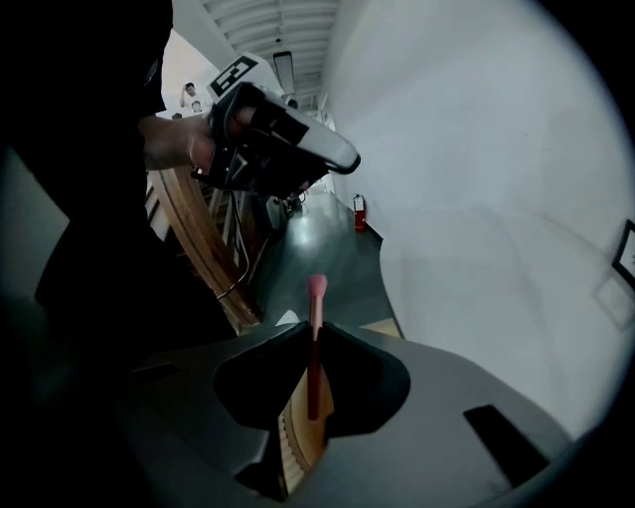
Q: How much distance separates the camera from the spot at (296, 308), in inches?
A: approx. 42.5 in
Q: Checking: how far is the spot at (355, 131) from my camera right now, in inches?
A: approx. 53.6 in
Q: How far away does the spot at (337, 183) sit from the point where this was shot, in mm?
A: approx. 2977 mm
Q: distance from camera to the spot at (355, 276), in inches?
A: approx. 48.6 in
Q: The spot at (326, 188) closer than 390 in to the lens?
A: yes
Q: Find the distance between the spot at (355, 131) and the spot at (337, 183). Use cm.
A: approx. 162.1 cm
